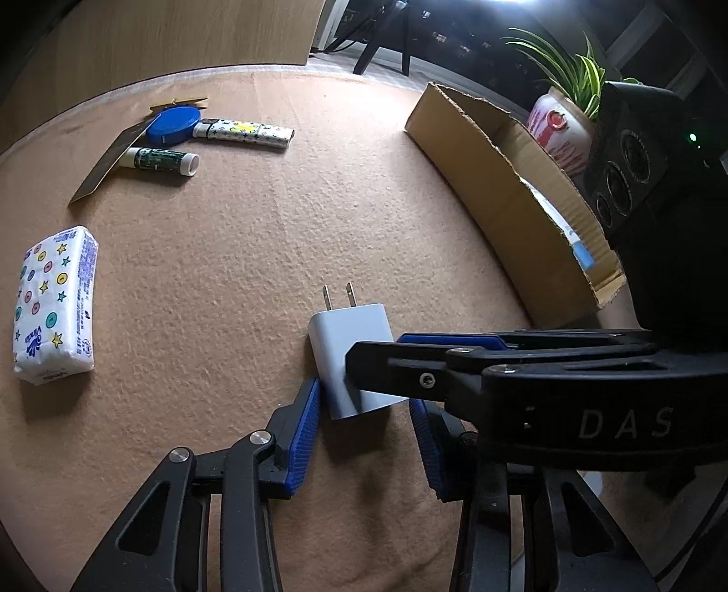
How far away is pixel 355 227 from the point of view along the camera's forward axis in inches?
6.97

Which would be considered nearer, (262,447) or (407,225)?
(262,447)

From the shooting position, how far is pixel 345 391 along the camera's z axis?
114 millimetres

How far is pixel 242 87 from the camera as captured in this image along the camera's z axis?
0.689 ft

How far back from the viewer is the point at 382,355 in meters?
0.101

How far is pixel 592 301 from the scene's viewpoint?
15.0 cm

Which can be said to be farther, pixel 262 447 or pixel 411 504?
pixel 411 504

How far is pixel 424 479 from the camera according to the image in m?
0.127

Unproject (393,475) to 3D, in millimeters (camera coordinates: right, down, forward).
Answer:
(14, 83, 123)

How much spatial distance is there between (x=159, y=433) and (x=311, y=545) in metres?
0.087

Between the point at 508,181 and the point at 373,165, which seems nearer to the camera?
the point at 508,181

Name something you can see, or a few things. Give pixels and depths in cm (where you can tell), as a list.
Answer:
- thin card [106, 164]
- patterned case [243, 132]: 16.8 cm
- blue round lid [173, 122]: 14.6 cm
- green tube [164, 160]: 13.1 cm
- charger [339, 359]: 11.6 cm
- cardboard box [496, 181]: 19.2 cm

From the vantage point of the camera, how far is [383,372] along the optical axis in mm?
101

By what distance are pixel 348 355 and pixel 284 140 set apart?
6.73 inches

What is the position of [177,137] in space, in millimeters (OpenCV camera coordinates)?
(-147, -134, 150)

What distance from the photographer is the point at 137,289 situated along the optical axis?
112 millimetres

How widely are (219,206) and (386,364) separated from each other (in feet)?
0.451

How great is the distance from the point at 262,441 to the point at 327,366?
1.82 inches
